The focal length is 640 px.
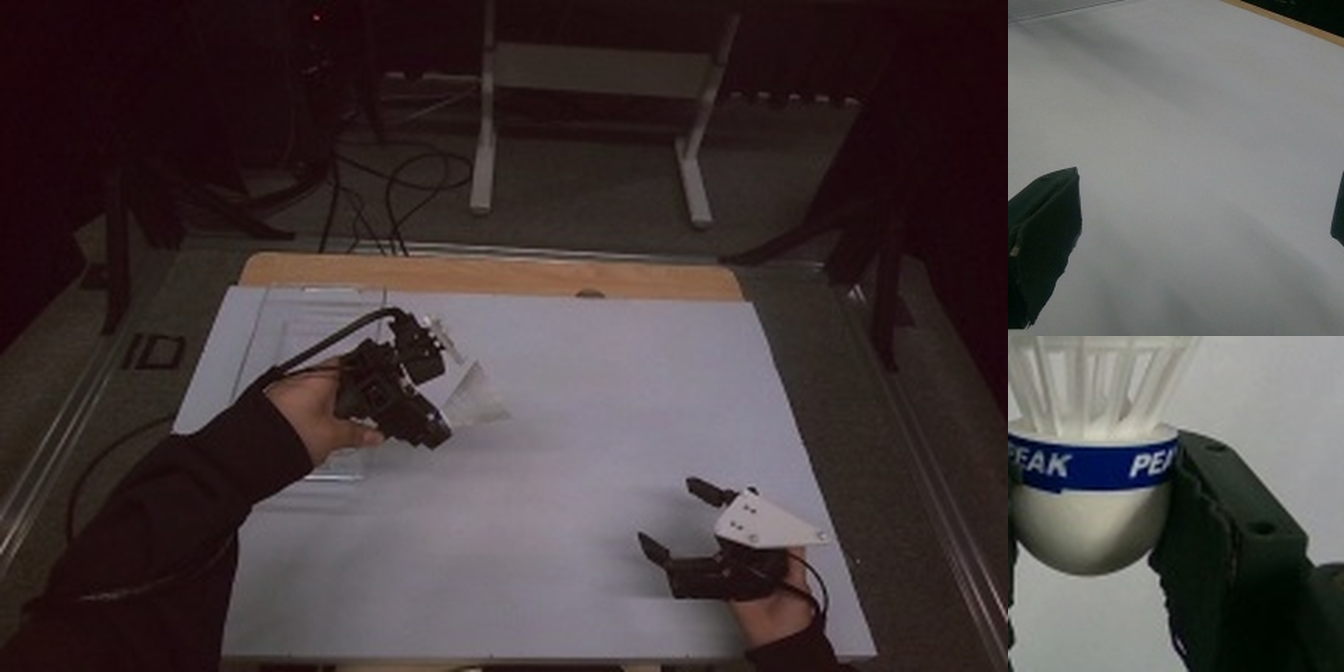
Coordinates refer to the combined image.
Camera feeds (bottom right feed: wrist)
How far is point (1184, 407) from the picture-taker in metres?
0.282

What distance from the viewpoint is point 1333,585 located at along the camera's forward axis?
78mm

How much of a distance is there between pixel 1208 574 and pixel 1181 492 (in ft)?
0.049

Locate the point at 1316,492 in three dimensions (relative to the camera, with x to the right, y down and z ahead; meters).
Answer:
(0.059, -0.006, 0.299)

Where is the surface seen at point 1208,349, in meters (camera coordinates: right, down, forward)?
(0.013, -0.068, 0.285)

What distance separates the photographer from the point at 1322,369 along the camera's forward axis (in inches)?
11.83

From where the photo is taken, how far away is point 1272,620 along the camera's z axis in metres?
0.081

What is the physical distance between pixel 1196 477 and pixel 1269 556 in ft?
0.063

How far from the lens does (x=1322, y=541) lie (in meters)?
0.300

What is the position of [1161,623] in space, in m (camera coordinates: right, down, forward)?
(-0.007, 0.051, 0.279)

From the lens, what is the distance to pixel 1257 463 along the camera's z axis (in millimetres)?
292

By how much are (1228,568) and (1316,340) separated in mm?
242

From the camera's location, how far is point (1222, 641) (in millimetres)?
81

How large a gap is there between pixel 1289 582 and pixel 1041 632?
20.2 centimetres

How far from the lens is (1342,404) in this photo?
30.3 cm

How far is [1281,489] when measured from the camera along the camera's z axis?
0.295 meters
